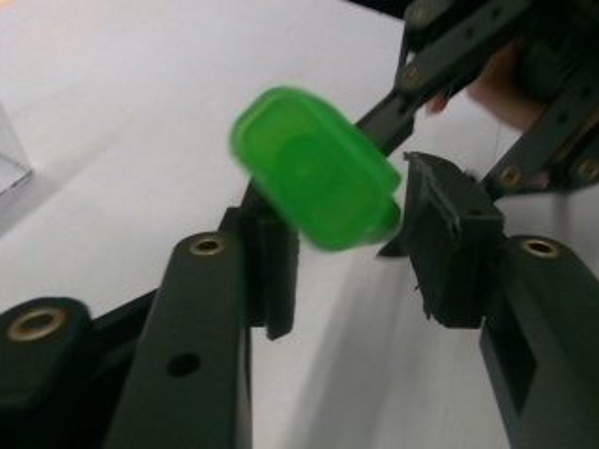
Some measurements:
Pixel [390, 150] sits 143mm from the camera.
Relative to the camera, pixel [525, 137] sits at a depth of 122mm.
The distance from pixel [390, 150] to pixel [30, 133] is 216mm.
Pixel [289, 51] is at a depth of 351mm.
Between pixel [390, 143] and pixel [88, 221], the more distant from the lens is pixel [88, 221].
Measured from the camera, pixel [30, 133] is 245mm away.
